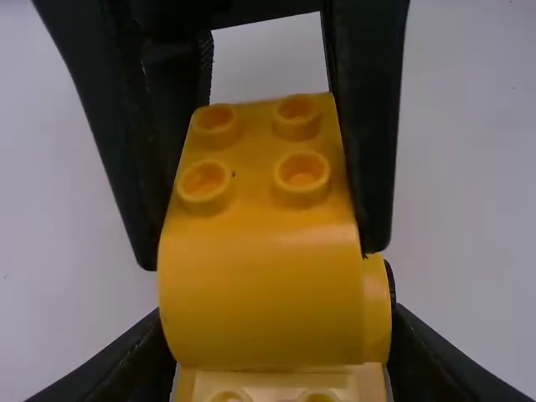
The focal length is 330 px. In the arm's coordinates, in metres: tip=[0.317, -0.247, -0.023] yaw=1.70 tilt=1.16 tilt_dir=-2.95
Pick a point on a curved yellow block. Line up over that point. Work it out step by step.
Curved yellow block: at (260, 285)
Going straight down, the gripper lands at: (276, 322)
Error right in the image ≈ 0.004 m
Error up in the image ≈ -0.010 m (measured parallel to the ground, though from here the point appears above the landing spot)
Image right, in the arm's axes = (cos(yaw), sin(yaw)) = (cos(1.70), sin(1.70)) = (-0.129, 0.992)
Image up, in the arm's axes = (-sin(yaw), cos(yaw)) = (-0.992, -0.129)
Move = error right × image right + error up × image up = 0.004 × (-0.129, 0.992) + (-0.010) × (-0.992, -0.129) = (0.009, 0.005) m
Goal = tip + move = (0.317, -0.247) + (0.009, 0.005) = (0.326, -0.242) m
Length of the move = √(0.009² + 0.005²) = 0.010 m
Already lined up (within 0.02 m)? 0.010 < 0.02, so yes
